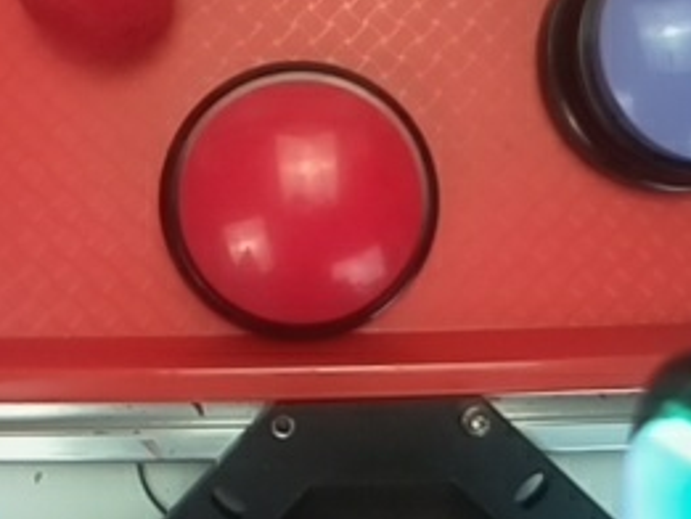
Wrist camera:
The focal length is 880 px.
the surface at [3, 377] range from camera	11 inches
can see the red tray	yes
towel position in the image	not in the image
